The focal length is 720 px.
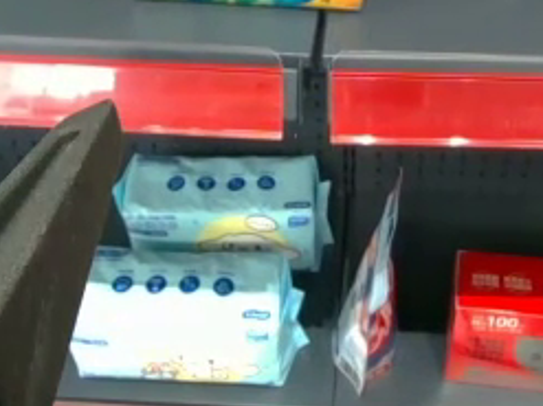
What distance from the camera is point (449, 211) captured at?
0.771 metres

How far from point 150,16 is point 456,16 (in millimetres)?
176

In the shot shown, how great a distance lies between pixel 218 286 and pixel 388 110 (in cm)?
33.0

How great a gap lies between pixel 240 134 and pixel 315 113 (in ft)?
0.142

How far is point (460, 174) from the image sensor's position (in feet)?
2.434

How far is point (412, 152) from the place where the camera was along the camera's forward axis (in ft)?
2.398

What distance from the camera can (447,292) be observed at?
0.809 metres

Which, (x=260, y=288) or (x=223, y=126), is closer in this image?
(x=223, y=126)

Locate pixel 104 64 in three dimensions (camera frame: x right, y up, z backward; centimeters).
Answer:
(-8.9, 7.4, -39.8)

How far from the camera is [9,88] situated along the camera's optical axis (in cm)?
41.2

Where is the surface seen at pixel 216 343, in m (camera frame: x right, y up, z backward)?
(-0.047, -0.124, -0.660)

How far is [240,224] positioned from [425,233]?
20.9 cm

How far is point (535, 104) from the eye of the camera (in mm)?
372

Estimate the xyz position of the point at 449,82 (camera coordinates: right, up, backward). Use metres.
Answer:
(0.094, 0.063, -0.373)

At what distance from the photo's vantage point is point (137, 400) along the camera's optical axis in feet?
2.269

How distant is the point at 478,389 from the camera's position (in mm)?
686

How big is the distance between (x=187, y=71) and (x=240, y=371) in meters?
0.360

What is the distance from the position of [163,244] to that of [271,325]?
15.4 cm

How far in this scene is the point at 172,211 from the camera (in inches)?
28.33

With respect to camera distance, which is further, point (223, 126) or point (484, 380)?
point (484, 380)
